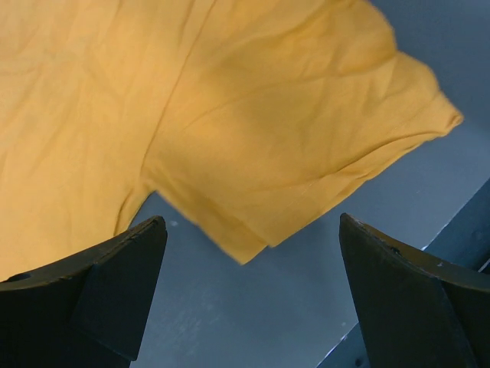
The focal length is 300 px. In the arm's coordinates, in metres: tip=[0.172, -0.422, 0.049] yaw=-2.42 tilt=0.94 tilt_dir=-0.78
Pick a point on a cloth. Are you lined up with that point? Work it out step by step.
Cloth: at (253, 110)
Where the gripper would land if it went straight down: (256, 219)
Error right in the picture: about -0.002 m
Error up in the picture: about 0.066 m
Picture right, in the arm's axes = (cos(yaw), sin(yaw)) = (cos(-2.42), sin(-2.42)) = (-0.751, -0.661)
Picture up, in the arm's axes = (-sin(yaw), cos(yaw)) = (0.661, -0.751)
Move = error right * picture right + error up * picture up = -0.002 * (-0.751, -0.661) + 0.066 * (0.661, -0.751) = (0.045, -0.048) m
New position = tip + move = (0.172, -0.422) + (0.045, -0.048) = (0.217, -0.470) m
Length of the move = sqrt(0.045^2 + (-0.048)^2) = 0.066 m
Lined up (within 0.02 m)? 0.066 >= 0.02, so no
